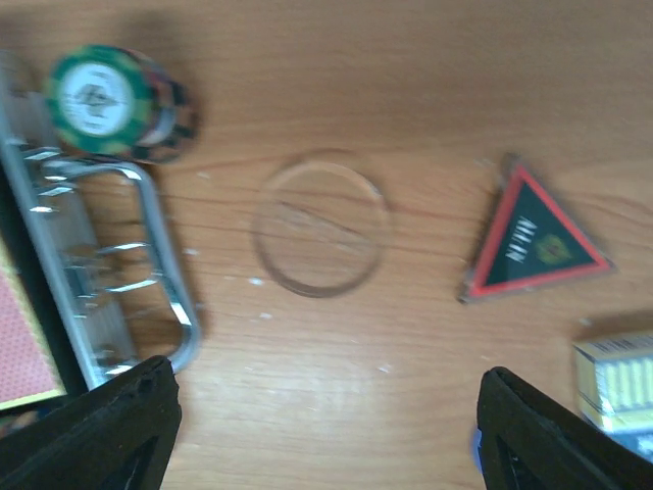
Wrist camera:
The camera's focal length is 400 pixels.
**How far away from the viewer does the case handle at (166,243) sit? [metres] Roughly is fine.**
approx. 0.19 metres

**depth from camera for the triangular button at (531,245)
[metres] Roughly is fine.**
approx. 0.17 metres

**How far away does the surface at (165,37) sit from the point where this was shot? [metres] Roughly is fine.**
approx. 0.18 metres

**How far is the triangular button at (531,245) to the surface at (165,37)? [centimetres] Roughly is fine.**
approx. 19 centimetres

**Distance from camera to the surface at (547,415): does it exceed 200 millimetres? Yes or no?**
no

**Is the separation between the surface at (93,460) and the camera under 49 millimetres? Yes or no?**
no

